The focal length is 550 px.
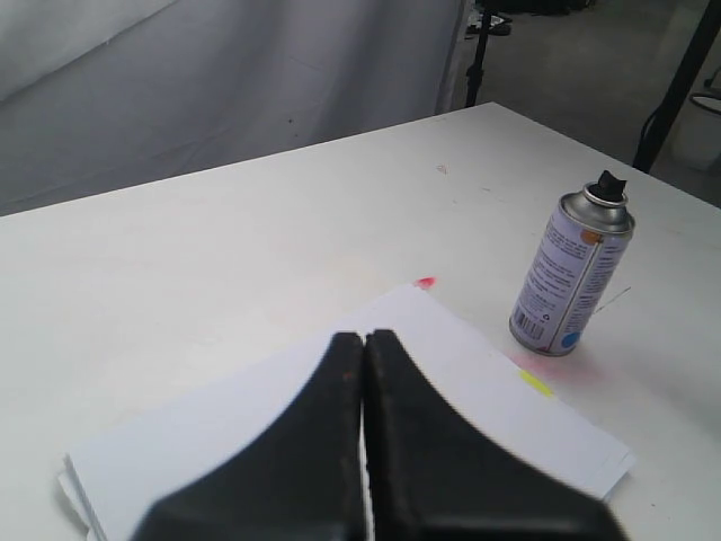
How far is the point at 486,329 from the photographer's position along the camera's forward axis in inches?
18.85

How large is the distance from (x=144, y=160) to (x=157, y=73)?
0.153 meters

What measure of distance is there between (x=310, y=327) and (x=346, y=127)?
2.406 feet

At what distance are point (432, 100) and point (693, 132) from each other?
1375 mm

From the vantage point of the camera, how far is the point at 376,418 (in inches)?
3.51

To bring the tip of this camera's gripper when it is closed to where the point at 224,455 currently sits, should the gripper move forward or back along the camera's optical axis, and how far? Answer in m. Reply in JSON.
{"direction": "forward", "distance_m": 0.248}

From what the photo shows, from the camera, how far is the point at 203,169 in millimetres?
1060

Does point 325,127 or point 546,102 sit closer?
point 325,127

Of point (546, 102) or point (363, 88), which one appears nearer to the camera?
point (363, 88)

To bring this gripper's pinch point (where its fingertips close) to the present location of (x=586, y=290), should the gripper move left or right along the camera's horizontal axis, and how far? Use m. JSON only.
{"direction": "right", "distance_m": 0.168}

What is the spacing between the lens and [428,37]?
3.688 feet

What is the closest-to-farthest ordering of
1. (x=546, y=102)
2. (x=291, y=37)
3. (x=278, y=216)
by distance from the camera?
(x=278, y=216) → (x=291, y=37) → (x=546, y=102)

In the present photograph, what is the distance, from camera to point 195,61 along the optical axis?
94.9 centimetres

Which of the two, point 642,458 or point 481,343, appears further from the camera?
point 481,343

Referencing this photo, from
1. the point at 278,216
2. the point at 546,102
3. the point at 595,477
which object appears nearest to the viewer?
the point at 595,477

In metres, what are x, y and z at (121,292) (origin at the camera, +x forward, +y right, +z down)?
(0.493, -0.210, 0.042)

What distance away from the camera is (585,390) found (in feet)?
1.434

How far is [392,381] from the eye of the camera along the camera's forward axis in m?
0.093

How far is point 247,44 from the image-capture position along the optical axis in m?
0.985

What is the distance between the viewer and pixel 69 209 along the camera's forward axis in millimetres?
585

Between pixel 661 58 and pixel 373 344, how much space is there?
347.4cm

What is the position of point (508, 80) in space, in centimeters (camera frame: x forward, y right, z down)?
(268.6, 72.2, -79.3)

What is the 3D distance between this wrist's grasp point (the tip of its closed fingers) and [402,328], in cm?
34.4

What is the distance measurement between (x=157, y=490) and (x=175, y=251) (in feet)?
0.840

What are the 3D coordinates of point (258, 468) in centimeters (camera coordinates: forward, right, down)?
(6.6, -1.2, 2.6)

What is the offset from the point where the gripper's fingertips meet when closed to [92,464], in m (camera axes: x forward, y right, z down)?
(0.228, -0.167, 0.104)

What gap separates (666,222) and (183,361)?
558mm
